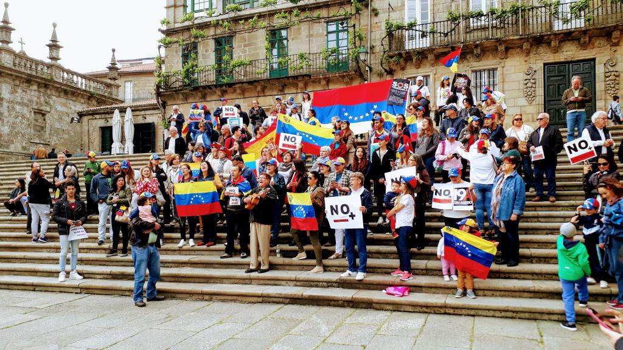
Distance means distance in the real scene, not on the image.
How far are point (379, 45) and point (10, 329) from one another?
19.2m

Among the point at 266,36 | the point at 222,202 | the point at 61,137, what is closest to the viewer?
the point at 222,202

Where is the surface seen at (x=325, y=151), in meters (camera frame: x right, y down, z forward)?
(0.31, -0.52, 10.10)

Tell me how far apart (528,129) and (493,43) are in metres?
10.3

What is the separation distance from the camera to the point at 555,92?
18969mm

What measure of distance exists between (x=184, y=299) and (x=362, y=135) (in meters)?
11.5

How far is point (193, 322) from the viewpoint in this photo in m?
7.00

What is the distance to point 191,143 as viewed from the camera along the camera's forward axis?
13695mm

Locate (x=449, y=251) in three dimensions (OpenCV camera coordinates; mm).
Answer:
(2245, 1238, 7316)

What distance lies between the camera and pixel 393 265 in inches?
328

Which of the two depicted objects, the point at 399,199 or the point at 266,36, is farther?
the point at 266,36

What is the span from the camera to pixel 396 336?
19.7 feet

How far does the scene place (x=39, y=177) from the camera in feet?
40.2

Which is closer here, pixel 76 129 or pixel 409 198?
pixel 409 198

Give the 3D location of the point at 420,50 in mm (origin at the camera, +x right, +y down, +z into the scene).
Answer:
(4951, -5668, 20453)

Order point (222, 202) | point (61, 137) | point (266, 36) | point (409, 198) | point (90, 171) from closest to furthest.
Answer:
point (409, 198) → point (222, 202) → point (90, 171) → point (266, 36) → point (61, 137)

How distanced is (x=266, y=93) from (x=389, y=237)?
16.5 m

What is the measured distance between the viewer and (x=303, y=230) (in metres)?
9.64

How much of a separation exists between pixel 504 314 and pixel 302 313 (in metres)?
3.06

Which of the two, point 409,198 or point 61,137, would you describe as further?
point 61,137

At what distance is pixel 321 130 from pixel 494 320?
7.10m

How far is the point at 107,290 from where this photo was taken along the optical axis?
925 cm

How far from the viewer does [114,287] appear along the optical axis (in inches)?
361
